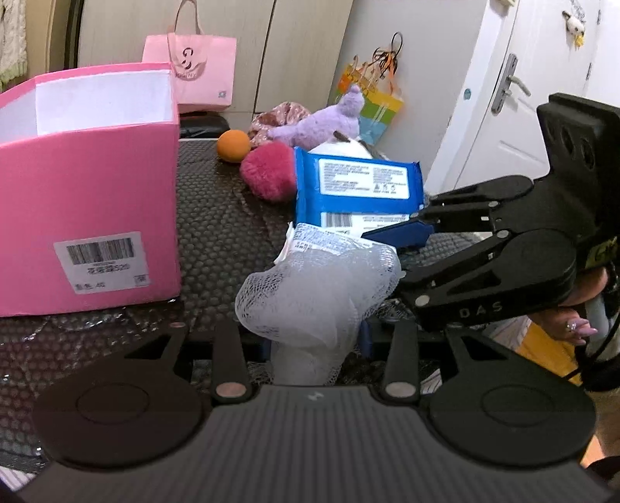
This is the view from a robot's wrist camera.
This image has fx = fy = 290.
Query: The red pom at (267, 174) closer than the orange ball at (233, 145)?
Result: Yes
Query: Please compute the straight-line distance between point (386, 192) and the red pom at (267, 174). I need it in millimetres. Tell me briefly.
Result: The distance separating point (386, 192) and the red pom at (267, 174) is roughly 110 mm.
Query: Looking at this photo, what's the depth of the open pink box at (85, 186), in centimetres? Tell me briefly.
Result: Measured from the camera, the open pink box at (85, 186) is 9.3 cm away.
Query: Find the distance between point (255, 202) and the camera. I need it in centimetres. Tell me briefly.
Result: Point (255, 202) sits 27.5 cm from the camera.
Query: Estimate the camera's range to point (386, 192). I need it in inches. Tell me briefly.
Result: The distance from the camera to point (386, 192) is 10.0 in.
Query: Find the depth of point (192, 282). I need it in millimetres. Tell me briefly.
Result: Point (192, 282) sits 179 mm from the camera.
